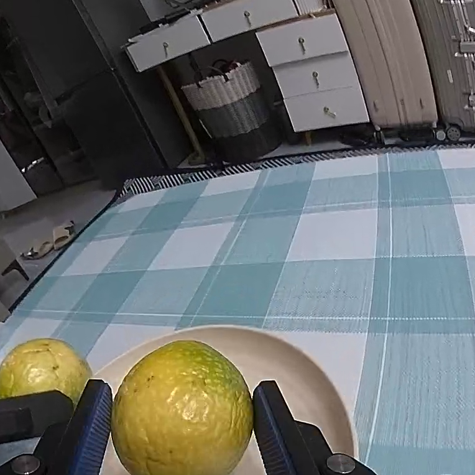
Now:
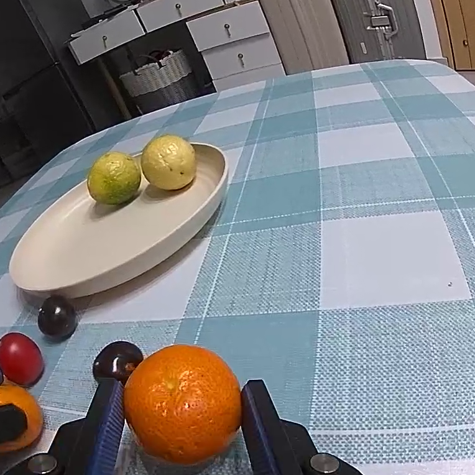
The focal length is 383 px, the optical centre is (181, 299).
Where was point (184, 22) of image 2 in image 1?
[253, 32]
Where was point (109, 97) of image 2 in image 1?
[170, 108]
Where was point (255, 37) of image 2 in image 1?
[332, 55]
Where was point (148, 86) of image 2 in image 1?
[212, 101]
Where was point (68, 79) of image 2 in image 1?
[125, 86]
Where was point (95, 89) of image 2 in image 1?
[155, 98]
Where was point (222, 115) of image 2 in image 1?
[326, 224]
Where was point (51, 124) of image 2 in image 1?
[106, 133]
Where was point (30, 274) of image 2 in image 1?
out of view
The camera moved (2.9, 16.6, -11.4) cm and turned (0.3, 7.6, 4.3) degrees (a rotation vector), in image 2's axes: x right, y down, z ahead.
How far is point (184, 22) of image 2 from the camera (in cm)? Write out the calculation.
Same point in image 1: (253, 32)
Lens distortion: too large to triangulate
Depth ≈ 142.6 cm
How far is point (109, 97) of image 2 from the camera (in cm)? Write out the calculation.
Same point in image 1: (170, 108)
Lens distortion: too large to triangulate
Depth ≈ 196.7 cm
